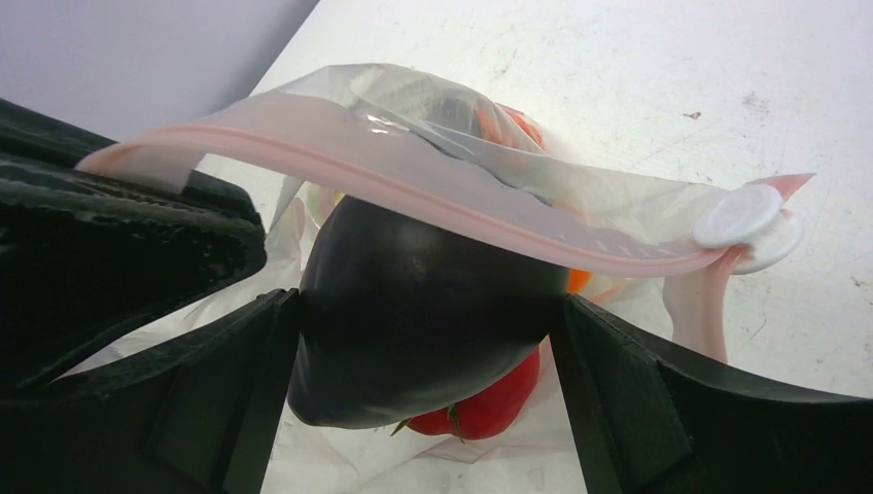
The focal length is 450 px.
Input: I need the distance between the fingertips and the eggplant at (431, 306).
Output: The gap from the gripper tips to the eggplant at (431, 306) is around 0.035 metres.
